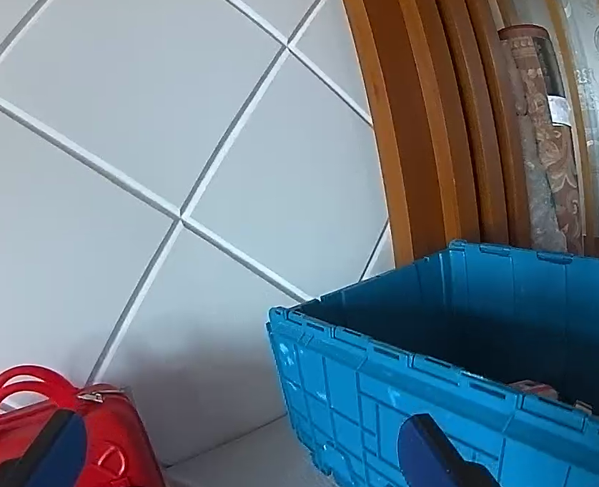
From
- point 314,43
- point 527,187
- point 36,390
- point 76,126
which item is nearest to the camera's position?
point 36,390

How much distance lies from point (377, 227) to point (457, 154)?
251mm

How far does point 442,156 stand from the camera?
919 mm

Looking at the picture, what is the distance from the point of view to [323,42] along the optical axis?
89.5cm

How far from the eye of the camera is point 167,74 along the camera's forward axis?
711mm

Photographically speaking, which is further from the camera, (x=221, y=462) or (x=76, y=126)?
(x=221, y=462)

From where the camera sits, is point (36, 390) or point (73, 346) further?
point (73, 346)

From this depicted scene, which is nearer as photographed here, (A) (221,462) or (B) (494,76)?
(A) (221,462)

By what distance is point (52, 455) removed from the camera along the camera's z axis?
8.1 centimetres

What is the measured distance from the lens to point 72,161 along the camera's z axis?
0.627 metres

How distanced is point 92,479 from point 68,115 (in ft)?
1.817

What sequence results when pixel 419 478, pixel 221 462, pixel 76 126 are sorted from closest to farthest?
pixel 419 478 → pixel 76 126 → pixel 221 462

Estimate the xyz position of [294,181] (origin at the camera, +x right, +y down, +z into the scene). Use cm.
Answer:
(-0.9, -12.3, 86.4)

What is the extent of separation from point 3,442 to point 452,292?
77.2 centimetres

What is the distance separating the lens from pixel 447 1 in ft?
2.996

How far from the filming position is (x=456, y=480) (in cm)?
8.1

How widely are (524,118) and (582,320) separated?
0.841 metres

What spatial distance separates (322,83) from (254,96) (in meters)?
0.174

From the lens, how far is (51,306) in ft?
2.012

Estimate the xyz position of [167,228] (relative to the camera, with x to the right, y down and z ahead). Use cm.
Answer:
(-22.3, -2.8, 72.3)

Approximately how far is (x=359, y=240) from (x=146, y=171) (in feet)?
1.587

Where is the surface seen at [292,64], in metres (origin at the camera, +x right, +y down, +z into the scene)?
(-0.005, -0.369, 0.853)

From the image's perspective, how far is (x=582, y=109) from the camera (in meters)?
1.278
